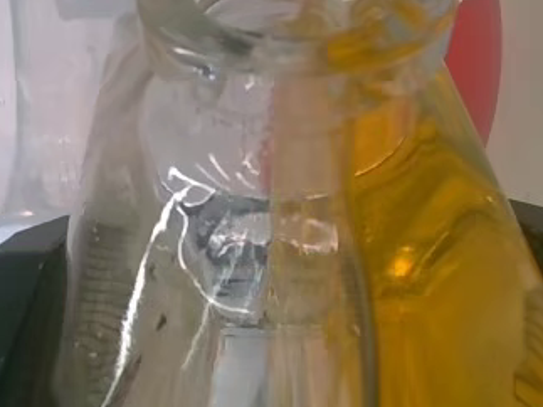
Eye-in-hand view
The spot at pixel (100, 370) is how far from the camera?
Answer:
7.0cm, roughly.
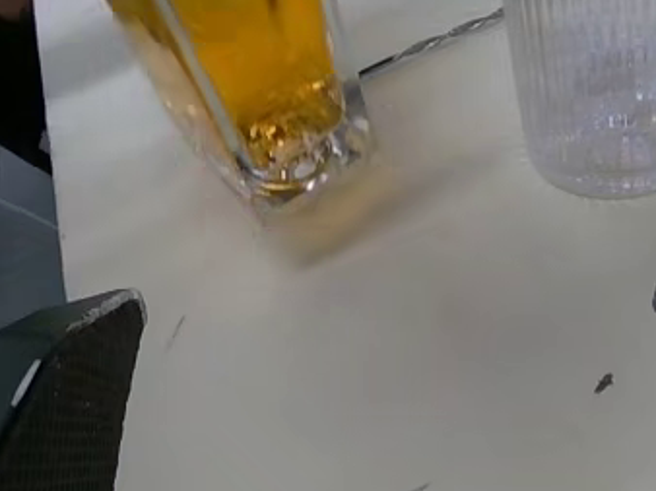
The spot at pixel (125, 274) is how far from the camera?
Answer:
31.9cm, roughly.
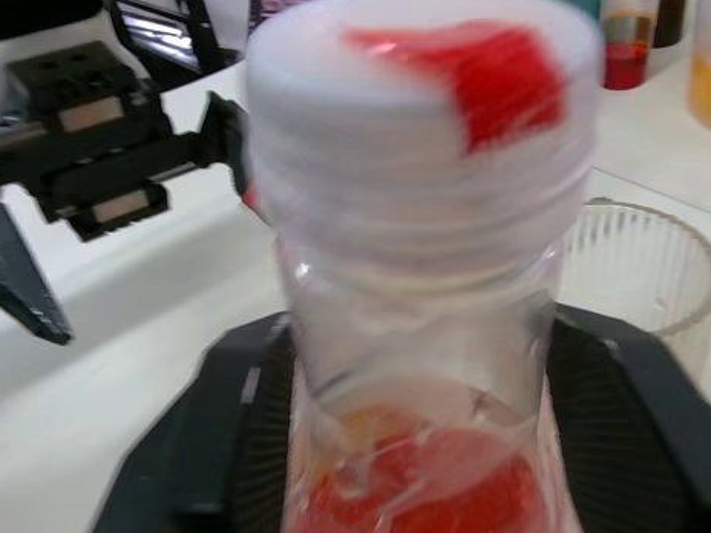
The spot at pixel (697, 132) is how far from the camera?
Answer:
41.8cm, roughly.
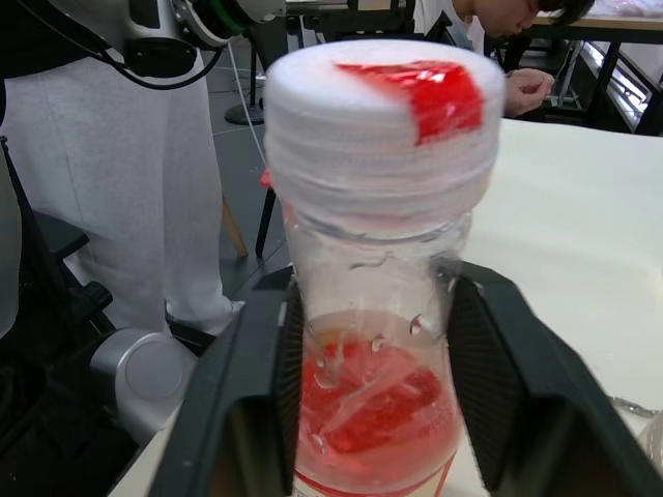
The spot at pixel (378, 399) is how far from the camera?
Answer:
9.1cm, roughly.
